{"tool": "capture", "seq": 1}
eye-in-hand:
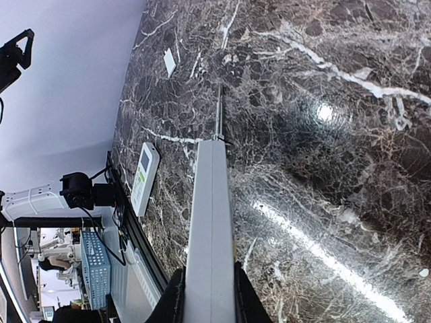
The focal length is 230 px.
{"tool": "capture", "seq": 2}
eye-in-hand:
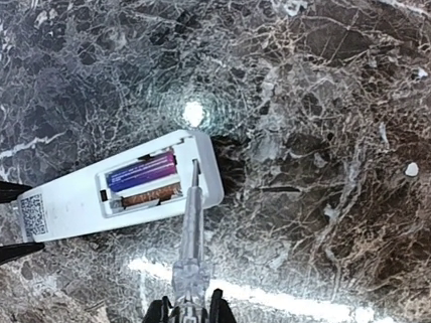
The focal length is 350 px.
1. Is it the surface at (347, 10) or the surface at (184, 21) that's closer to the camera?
The surface at (347, 10) is closer to the camera.
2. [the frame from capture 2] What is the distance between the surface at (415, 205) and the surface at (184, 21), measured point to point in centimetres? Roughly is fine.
Straight line: 14 cm.
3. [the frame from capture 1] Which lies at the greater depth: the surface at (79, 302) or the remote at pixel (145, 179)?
The surface at (79, 302) is farther.
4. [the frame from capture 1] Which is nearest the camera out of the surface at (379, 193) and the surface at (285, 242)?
The surface at (379, 193) is the nearer one.
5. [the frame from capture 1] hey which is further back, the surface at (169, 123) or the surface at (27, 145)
That's the surface at (27, 145).
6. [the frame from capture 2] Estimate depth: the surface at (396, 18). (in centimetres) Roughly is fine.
Around 13 cm.
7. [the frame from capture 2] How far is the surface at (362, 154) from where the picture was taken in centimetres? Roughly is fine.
Roughly 14 cm.
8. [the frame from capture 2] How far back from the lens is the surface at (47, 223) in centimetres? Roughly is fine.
Approximately 19 cm.
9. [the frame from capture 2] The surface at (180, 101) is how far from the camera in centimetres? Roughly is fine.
Approximately 18 cm.
